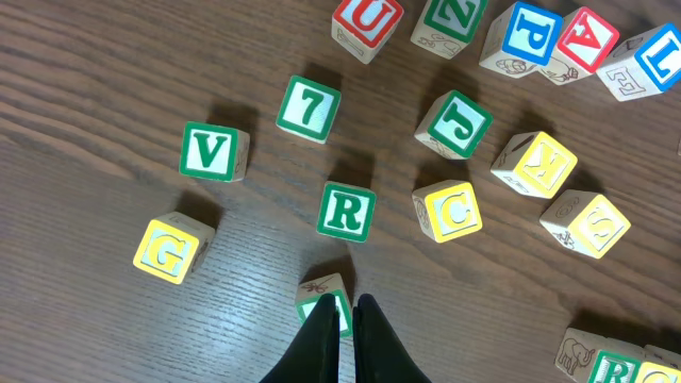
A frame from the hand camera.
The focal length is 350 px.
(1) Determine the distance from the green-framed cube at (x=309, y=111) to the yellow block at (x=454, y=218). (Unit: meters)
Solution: 0.104
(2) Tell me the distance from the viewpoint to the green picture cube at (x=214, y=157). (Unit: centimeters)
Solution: 19.2
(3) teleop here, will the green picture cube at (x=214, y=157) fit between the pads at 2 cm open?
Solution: No
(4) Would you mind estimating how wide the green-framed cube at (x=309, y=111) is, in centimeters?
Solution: 3.0
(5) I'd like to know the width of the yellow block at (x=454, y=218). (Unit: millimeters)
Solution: 30
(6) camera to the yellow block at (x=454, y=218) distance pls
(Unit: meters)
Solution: 0.202
